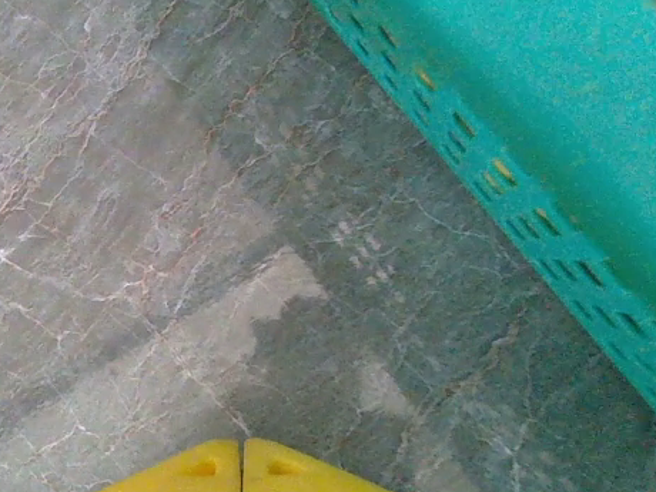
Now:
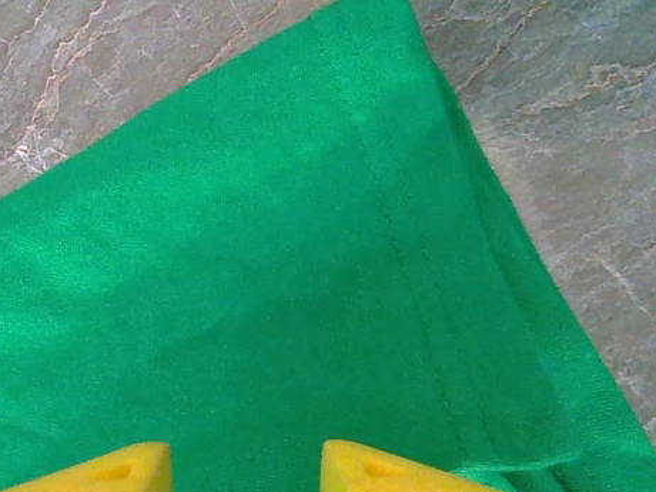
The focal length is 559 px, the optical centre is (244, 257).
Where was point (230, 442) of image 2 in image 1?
out of view
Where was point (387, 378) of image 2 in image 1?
out of view
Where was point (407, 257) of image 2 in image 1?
out of view
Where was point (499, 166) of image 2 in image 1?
out of view
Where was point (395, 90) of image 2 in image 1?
out of view
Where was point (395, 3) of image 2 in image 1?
out of view
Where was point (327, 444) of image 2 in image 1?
on the gripper
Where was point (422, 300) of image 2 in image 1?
out of view
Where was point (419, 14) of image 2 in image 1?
out of view
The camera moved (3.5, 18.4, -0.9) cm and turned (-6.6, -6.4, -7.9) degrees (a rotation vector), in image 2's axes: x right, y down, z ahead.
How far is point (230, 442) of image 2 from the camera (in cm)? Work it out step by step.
Match in image 1: out of view, so can't triangulate
Depth ≈ 13.6 cm
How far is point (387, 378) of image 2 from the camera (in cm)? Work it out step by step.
Match in image 1: out of view, so can't triangulate
Depth ≈ 12.9 cm
